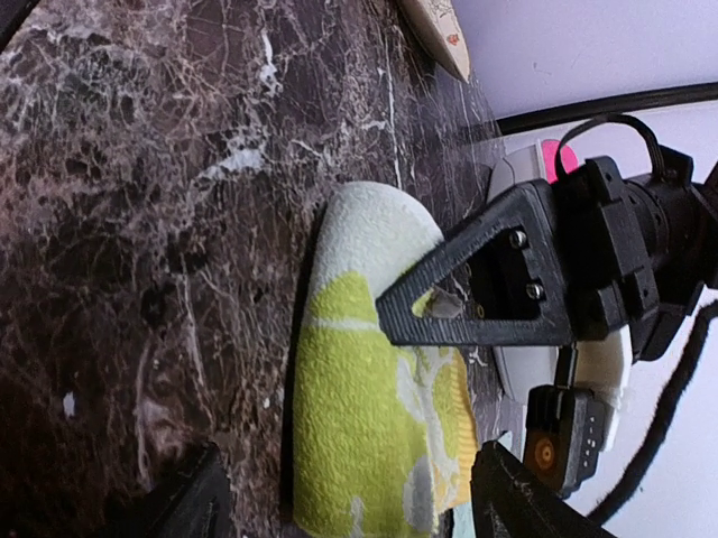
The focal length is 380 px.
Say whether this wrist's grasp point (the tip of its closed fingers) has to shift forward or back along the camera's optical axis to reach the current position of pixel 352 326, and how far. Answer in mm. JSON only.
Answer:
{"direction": "forward", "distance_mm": 25}

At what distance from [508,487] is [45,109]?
0.137 m

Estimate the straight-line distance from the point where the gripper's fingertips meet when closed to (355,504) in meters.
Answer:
0.019

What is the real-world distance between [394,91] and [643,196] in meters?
0.172

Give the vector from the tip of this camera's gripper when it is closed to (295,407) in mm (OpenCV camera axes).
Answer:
(-17, -9, 21)

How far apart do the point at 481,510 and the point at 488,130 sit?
61.5 cm

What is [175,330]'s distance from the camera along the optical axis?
3.67 inches

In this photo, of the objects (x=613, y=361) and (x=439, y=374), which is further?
(x=439, y=374)

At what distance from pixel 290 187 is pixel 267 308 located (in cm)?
4.7

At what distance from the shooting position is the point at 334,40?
183 millimetres

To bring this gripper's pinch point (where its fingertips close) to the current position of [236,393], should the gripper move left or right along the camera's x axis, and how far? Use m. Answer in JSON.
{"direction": "left", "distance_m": 0.034}

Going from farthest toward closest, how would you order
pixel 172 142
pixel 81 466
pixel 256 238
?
pixel 256 238
pixel 172 142
pixel 81 466

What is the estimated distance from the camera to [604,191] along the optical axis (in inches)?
4.69

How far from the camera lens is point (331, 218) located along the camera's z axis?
0.445ft

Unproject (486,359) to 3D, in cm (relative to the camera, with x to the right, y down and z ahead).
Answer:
(13.9, 9.0, 36.4)

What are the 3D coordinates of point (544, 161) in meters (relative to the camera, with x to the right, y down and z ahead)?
(0.256, -0.141, 0.443)

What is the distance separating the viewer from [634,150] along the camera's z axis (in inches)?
23.66

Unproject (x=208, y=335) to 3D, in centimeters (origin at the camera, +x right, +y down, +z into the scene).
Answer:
(-3.9, 1.8, 10.2)

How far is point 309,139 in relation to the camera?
0.154 meters

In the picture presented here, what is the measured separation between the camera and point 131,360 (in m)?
0.081

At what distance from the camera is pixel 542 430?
0.503ft

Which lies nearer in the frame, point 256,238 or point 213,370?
point 213,370

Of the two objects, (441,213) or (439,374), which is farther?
(441,213)

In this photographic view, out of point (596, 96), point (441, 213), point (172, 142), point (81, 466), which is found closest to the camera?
point (81, 466)

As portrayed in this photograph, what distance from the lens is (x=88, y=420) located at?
0.068 meters

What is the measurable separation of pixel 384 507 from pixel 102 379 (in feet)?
0.290

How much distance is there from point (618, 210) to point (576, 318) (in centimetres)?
4.5
